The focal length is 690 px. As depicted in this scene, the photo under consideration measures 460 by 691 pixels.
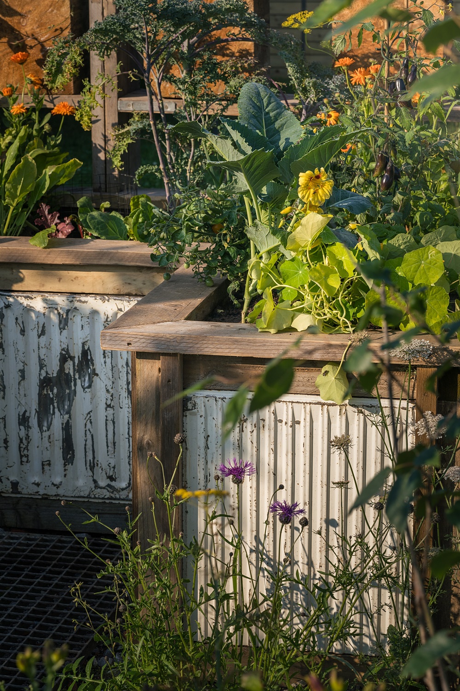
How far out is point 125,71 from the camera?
361 centimetres

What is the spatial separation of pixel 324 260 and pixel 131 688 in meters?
1.10

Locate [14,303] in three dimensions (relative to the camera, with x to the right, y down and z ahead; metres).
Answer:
(-0.88, -0.17, 2.82)

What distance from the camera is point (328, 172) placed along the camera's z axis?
205 cm

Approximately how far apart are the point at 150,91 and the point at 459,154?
1.59m

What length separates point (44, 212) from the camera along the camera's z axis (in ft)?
10.1

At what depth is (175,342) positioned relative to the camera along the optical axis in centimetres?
175

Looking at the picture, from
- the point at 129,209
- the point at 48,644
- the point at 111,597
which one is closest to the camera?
the point at 48,644

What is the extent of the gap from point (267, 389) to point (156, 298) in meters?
1.56

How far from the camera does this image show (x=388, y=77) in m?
2.51

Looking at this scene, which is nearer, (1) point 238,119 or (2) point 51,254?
(1) point 238,119

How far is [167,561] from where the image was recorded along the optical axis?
1685mm

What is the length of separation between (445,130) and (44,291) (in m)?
1.67

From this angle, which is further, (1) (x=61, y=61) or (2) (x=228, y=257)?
(1) (x=61, y=61)

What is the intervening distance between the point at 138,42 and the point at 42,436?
1799 mm

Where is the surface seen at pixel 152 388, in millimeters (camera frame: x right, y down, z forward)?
(-205, 114, 1831)

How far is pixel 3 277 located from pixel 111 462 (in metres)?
0.89

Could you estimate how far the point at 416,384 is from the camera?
172 centimetres

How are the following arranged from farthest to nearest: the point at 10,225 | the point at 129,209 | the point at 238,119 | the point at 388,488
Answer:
1. the point at 129,209
2. the point at 10,225
3. the point at 238,119
4. the point at 388,488

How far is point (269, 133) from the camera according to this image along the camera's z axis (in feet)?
6.71

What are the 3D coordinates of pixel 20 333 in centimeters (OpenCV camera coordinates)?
(-87, -5, 286)

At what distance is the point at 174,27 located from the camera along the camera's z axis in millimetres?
2975

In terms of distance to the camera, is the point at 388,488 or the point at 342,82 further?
the point at 342,82
